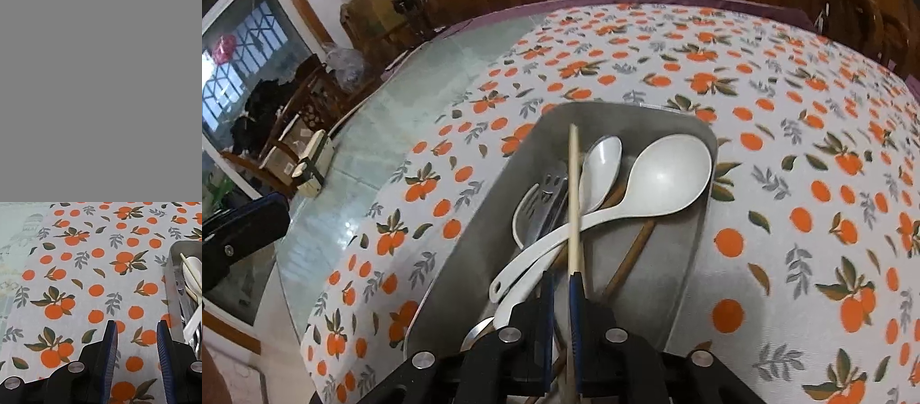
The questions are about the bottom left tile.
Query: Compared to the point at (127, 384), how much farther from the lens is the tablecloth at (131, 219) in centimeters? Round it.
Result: 15 centimetres
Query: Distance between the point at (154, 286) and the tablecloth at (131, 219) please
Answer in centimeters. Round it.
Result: 17 centimetres
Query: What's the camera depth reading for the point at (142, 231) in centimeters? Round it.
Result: 37 centimetres
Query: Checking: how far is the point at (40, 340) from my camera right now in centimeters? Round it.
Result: 28 centimetres
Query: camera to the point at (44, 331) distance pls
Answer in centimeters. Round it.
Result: 28 centimetres
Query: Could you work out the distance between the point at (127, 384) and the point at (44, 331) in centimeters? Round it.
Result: 13 centimetres
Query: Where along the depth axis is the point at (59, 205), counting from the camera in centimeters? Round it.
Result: 43 centimetres
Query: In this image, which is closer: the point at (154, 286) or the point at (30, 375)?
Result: the point at (30, 375)
